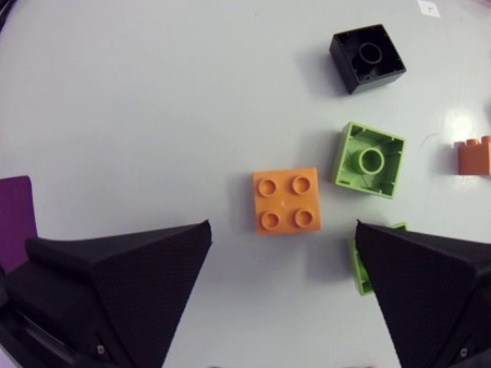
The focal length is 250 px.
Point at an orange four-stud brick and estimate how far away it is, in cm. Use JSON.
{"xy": [286, 199], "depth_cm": 11.7}
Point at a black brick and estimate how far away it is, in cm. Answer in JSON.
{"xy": [368, 58], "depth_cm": 12.4}
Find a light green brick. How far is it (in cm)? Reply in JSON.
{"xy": [368, 159], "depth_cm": 12.2}
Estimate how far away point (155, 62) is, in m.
0.142
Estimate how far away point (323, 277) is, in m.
0.135
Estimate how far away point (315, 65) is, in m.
0.139
